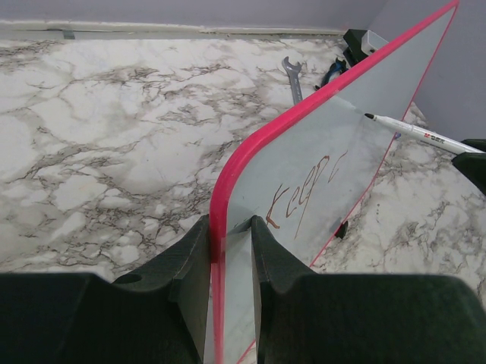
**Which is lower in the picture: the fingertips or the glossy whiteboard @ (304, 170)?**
the fingertips

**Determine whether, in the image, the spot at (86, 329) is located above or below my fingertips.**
below

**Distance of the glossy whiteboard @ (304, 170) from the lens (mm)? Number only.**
179

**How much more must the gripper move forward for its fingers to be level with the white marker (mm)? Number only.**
93

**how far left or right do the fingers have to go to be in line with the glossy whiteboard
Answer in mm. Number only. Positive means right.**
+42

